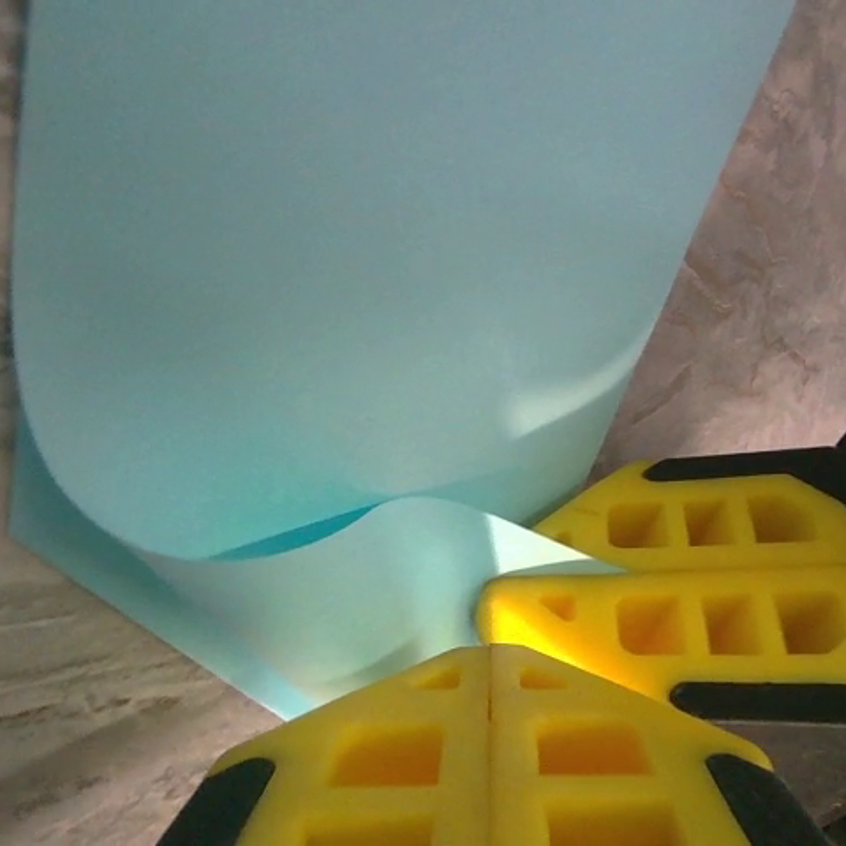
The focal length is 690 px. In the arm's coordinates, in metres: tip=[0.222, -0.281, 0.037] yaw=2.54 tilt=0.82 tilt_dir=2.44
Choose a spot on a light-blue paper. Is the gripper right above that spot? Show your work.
Light-blue paper: pixel (349, 251)
Spot straight below the gripper: (386, 610)
Error right in the picture ≈ 0.000 m
Error up in the picture ≈ 0.055 m
Picture right, in the arm's axes = (cos(yaw), sin(yaw)) = (cos(2.54), sin(2.54)) = (-0.824, 0.566)
Picture up, in the arm's axes = (-sin(yaw), cos(yaw)) = (-0.566, -0.824)
Move = error right · picture right + error up · picture up = 0.000 · (-0.824, 0.566) + 0.055 · (-0.566, -0.824) = (-0.031, -0.045) m
Target = tip + move = (0.222, -0.281) + (-0.031, -0.045) = (0.191, -0.326) m
Distance to move = √((-0.031)² + (-0.045)²) = 0.055 m
Lined up (within 0.02 m)? 0.055 ≥ 0.02, so no
